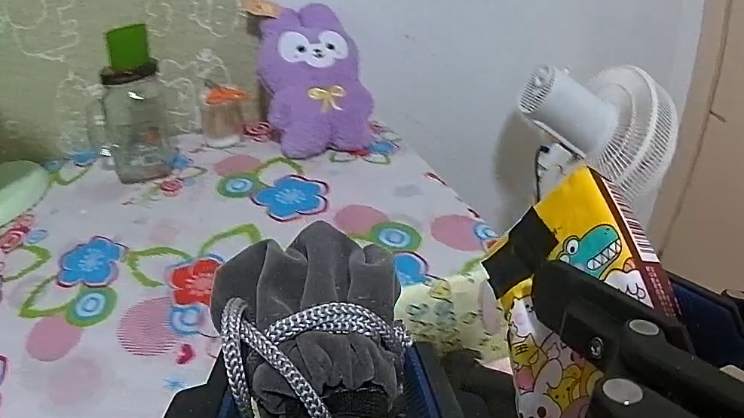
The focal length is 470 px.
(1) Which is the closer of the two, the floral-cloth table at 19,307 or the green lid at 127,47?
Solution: floral-cloth table
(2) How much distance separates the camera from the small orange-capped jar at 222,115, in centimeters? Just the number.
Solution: 59.2
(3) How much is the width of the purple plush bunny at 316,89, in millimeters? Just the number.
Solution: 117
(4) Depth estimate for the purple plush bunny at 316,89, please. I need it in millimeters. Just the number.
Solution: 562
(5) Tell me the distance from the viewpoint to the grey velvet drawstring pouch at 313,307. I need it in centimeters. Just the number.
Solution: 10.7
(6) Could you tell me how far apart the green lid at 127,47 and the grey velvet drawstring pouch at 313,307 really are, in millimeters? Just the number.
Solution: 479
